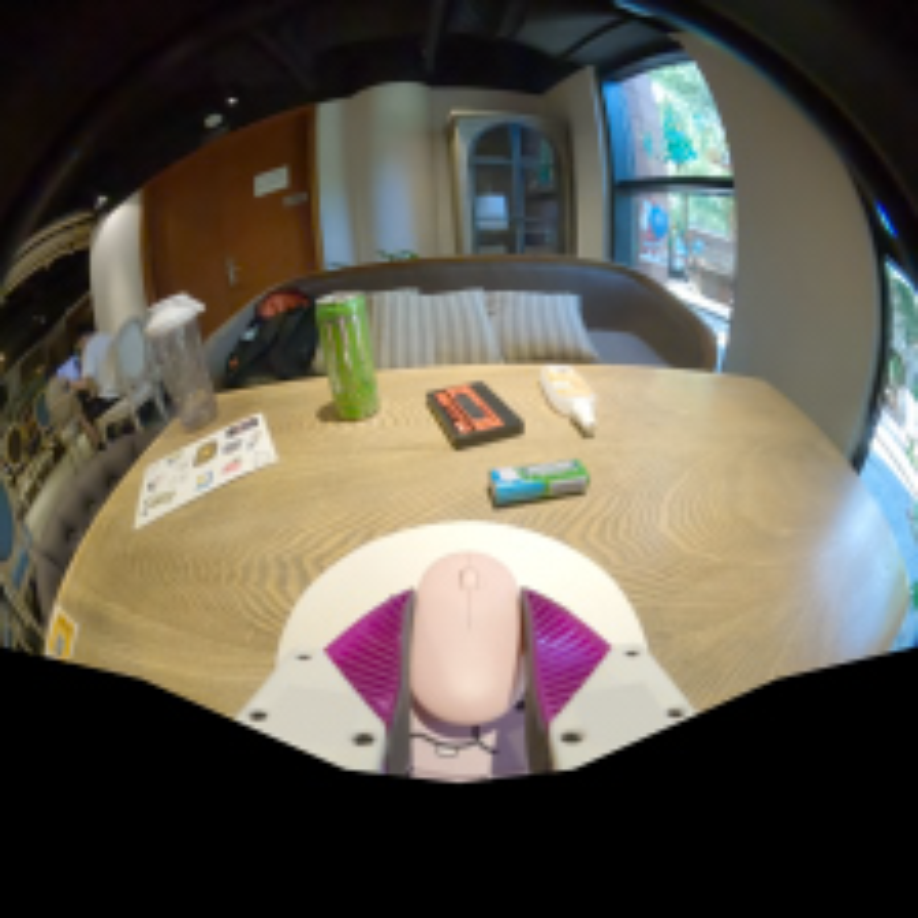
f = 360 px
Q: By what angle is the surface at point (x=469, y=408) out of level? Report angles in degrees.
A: 0
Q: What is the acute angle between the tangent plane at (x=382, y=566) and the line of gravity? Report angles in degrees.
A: 89
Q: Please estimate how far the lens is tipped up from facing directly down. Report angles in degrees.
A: 53
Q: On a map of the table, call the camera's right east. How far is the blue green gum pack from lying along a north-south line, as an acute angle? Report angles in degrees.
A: 84
